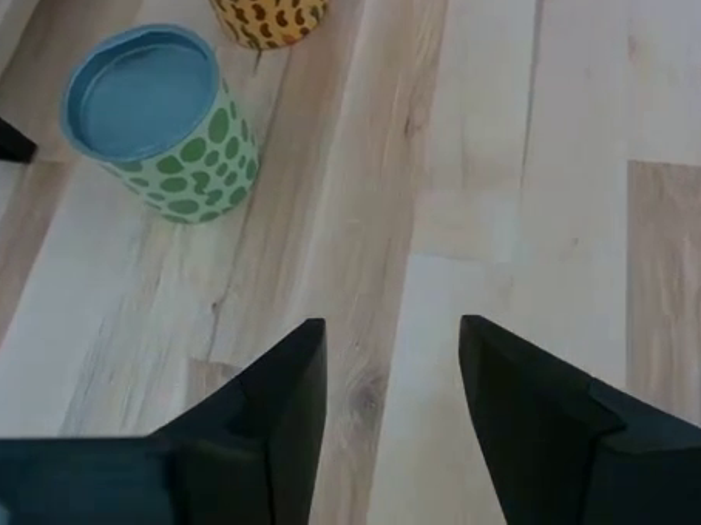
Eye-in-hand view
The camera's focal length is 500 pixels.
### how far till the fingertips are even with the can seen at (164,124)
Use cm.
10.1 cm

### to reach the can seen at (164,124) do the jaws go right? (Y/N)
N

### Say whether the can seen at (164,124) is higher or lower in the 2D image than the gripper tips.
higher

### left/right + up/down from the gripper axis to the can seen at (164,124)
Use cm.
8.1 cm to the left and 3.6 cm up

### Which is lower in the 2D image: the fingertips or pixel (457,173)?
the fingertips

